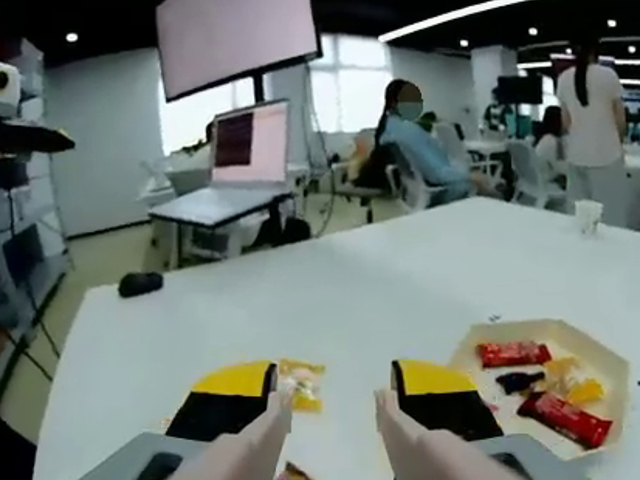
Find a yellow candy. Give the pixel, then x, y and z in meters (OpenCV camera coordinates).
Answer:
(301,384), at (-0.020, 0.150, 0.315)

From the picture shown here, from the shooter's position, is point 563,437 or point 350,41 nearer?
point 563,437

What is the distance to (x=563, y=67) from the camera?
72.64 inches

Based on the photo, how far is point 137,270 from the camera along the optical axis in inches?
105.15

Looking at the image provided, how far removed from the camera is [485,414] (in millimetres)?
70

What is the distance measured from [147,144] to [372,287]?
4.422 meters

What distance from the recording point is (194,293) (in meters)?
0.563

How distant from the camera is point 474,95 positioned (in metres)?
5.458

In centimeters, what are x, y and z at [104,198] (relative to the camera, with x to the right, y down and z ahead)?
(-300.7, -49.9, 383.7)

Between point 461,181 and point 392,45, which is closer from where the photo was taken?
point 461,181

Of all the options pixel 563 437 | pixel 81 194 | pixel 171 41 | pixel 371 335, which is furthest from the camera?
pixel 81 194

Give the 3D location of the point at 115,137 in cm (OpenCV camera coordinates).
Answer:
(-282.9, -133.7, 370.7)

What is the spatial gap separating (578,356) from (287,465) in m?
0.321

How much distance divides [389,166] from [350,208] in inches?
57.72

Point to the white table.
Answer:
(344, 291)

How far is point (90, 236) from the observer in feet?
12.764

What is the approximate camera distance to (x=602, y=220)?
1.297m

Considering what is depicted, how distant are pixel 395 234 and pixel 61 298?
2789 mm

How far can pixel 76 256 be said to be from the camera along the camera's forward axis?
122.44 inches

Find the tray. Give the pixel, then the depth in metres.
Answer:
[549,384], 0.241 metres
